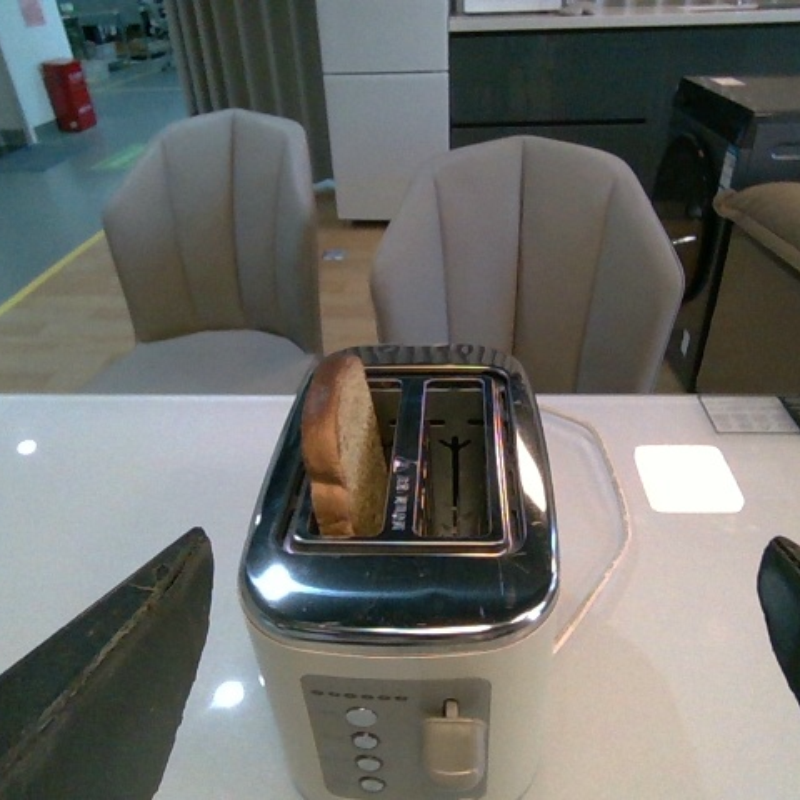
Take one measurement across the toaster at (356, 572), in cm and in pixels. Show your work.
True size: about 14.3 cm
Edges: (240, 572), (559, 572)
Size in pixels = 559 - 240 = 319 px
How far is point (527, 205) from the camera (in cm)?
110.0
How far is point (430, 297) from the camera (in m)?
1.098
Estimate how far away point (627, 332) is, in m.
1.078
